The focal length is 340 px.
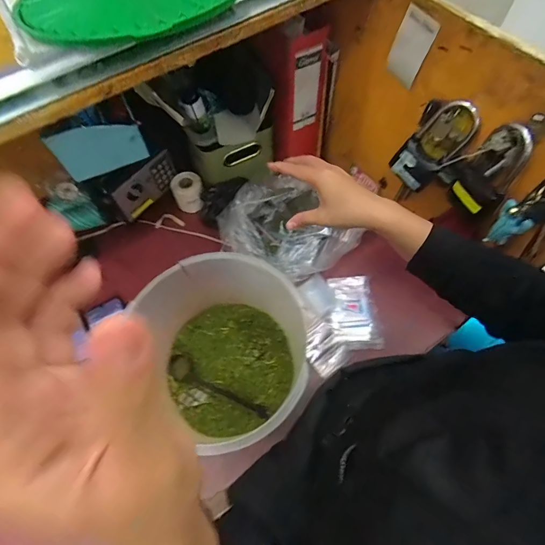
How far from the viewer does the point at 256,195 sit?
68.8 centimetres

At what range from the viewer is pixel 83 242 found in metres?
0.712

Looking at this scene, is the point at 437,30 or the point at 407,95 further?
the point at 407,95

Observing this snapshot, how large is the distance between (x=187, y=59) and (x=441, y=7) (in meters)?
0.312

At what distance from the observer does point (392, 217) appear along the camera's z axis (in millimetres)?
416

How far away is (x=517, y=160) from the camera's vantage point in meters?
0.425

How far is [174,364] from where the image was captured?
1.925 ft

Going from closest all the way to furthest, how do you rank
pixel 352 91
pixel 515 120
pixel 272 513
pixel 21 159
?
1. pixel 515 120
2. pixel 272 513
3. pixel 352 91
4. pixel 21 159

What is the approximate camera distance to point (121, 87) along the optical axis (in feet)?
1.203

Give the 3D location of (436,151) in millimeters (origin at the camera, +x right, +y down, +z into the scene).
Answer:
(239, -176, 499)

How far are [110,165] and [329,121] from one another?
17.46 inches

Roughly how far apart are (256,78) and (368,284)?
44.4 centimetres

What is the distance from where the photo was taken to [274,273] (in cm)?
47.7

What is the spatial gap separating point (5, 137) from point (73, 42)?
0.113 m

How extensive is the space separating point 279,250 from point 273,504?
0.434 metres

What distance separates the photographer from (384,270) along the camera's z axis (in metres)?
0.676

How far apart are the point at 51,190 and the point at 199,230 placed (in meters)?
0.322

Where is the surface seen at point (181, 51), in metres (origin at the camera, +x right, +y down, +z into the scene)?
(-0.098, -0.239, 0.371)

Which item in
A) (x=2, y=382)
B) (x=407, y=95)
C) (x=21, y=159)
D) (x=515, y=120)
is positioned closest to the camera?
(x=2, y=382)

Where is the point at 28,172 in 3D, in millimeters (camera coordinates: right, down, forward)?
(-496, -203, 698)

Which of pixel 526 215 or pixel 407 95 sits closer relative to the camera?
pixel 526 215

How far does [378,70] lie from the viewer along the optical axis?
0.543 meters

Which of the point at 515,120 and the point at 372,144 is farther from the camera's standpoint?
the point at 372,144
